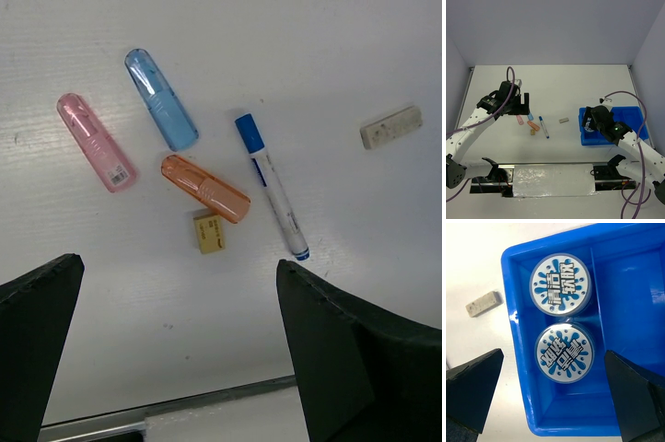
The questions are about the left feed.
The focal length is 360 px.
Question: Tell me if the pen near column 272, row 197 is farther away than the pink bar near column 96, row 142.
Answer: yes

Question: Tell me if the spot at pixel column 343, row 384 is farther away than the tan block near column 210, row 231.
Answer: no

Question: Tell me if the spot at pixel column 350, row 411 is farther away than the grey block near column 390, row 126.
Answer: no

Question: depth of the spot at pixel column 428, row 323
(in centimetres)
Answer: approximately 41 cm

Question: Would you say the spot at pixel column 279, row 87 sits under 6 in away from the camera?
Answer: no

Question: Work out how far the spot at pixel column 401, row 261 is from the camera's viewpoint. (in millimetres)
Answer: approximately 385 mm

